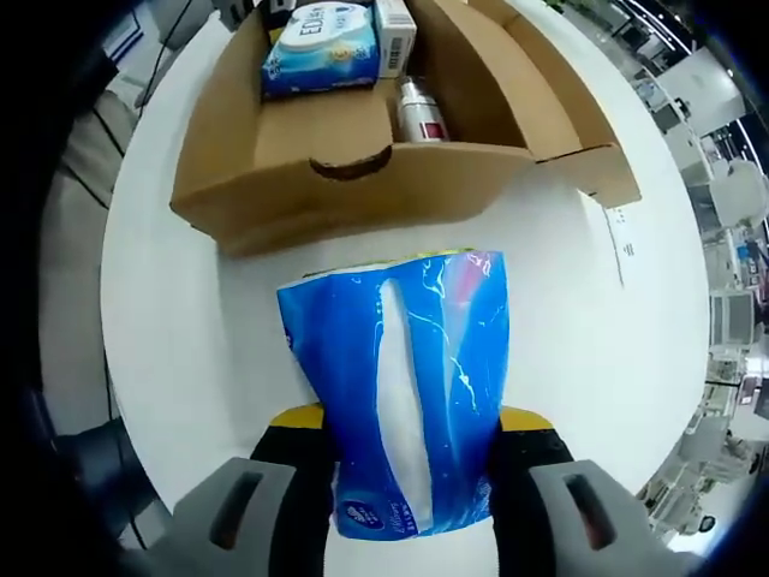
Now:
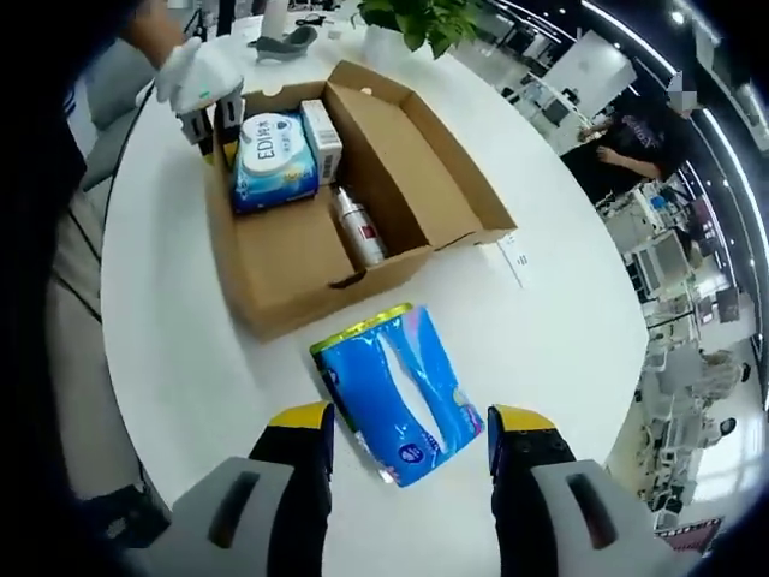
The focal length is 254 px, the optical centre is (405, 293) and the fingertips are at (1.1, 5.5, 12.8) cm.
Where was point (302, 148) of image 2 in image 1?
[360, 27]
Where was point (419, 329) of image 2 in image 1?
[479, 290]
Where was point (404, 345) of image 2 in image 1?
[434, 313]
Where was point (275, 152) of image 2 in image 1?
[324, 29]
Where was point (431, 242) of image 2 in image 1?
[531, 147]
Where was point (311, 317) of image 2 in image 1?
[307, 231]
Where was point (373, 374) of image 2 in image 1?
[353, 345]
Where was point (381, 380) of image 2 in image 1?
[361, 358]
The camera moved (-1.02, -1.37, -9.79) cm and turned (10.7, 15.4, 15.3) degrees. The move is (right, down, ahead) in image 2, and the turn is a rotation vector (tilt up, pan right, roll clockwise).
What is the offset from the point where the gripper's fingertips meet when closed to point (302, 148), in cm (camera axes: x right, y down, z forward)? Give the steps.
In image 1: (360, 27)
Lens distortion: too large to triangulate
Depth ≈ 22.8 cm
Right of the camera ≈ -11.3 cm
Down from the camera ≈ -15.9 cm
Offset = (right, down, depth) - fingertips = (-11.3, -15.9, 22.8) - (1.1, 5.5, 12.8) = (-12.4, -21.4, 10.0) cm
Would the fingertips close on that exact spot? no
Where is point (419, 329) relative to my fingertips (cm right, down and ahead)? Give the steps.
In image 1: (479, 290)
Lens distortion: small
Corrected for the turn = (479, 290) rotated by (-10.7, -15.4, -15.3) degrees = (413, 327)
Shift in x = 413 - 419 = -6 px, too small to triangulate
Depth ≈ 21.0 cm
Right of the camera = (x - centre x) · depth / focal length = (419 - 405) · 21.0 / 254 = 1.2 cm
Down from the camera = (y - centre y) · depth / focal length = (329 - 293) · 21.0 / 254 = 3.0 cm
Offset = (right, down, depth) - fingertips = (1.2, 3.0, 21.0) - (1.1, 5.5, 12.8) = (0.1, -2.5, 8.2) cm
Would the fingertips close on that exact spot? no
